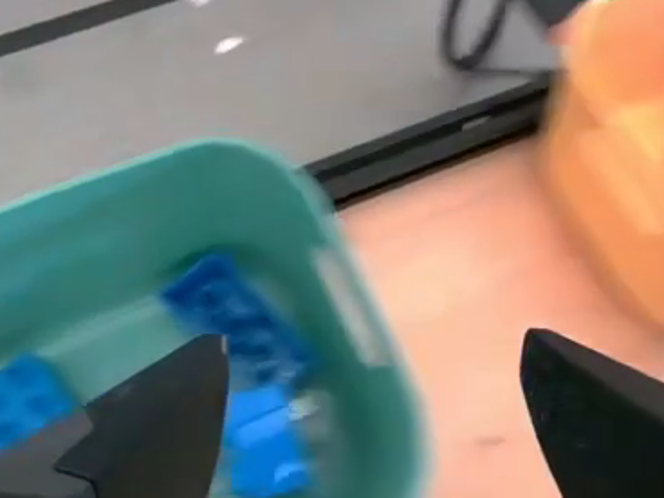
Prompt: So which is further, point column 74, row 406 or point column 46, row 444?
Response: point column 74, row 406

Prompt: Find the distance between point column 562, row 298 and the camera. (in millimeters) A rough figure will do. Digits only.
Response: 259

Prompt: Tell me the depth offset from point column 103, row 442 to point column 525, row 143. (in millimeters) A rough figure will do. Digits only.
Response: 231

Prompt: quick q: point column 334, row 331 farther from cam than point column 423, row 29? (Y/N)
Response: N.

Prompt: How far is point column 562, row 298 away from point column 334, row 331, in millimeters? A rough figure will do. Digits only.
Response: 107

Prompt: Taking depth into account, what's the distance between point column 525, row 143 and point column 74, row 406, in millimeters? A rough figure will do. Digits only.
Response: 240

